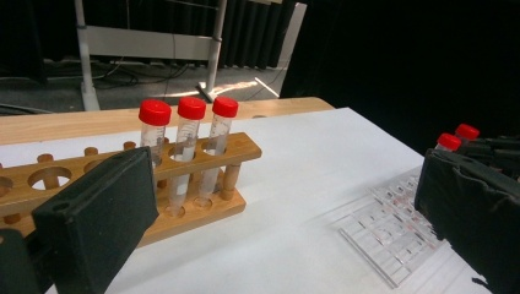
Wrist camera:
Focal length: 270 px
Input: If every pixel's x were replaced by width minus x, which side would the wooden tube rack at (22,197) land on, left or right?
Output: right
Input: If this photo were printed and then turned round through a full circle, which side would the wooden tube rack at (22,197) be on, right or left?
Output: left
